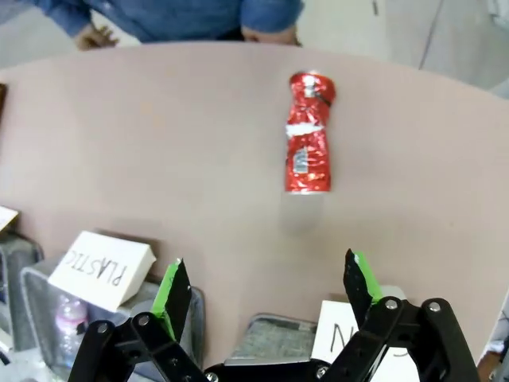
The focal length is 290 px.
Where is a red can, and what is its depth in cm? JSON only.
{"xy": [308, 144], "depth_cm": 29.3}
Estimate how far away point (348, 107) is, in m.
0.324
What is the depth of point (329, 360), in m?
0.250
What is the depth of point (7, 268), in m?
0.355
